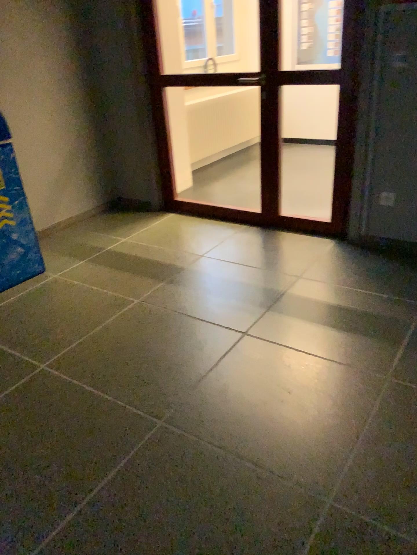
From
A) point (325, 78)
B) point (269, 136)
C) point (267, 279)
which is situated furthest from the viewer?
point (269, 136)

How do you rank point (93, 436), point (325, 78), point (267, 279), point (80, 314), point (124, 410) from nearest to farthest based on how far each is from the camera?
1. point (93, 436)
2. point (124, 410)
3. point (80, 314)
4. point (267, 279)
5. point (325, 78)

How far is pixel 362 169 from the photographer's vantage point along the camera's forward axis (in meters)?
2.94

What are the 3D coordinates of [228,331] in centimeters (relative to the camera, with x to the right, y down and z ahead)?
(10, 31, 235)

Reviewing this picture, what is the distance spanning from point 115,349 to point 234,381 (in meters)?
0.65

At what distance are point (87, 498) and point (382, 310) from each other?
5.54ft

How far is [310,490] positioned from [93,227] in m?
2.90

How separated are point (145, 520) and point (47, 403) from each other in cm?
74

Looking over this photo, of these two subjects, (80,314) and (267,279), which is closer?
(80,314)

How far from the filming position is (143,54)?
11.7 feet

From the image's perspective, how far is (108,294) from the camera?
278 cm

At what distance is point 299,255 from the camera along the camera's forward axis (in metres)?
3.07

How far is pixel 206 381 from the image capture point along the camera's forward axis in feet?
6.64

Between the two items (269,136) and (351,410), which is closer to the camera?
(351,410)

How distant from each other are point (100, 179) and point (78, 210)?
0.37 metres

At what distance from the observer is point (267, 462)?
1616 mm

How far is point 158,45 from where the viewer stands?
140 inches

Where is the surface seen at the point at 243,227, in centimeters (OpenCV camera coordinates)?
(28, -35, 363)

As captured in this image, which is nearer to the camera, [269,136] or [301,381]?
[301,381]

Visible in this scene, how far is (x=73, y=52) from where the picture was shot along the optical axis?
3625mm

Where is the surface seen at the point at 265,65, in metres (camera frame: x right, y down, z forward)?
(0.39, -1.41, 3.15)

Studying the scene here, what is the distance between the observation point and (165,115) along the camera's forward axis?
3.81m

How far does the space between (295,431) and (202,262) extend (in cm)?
157
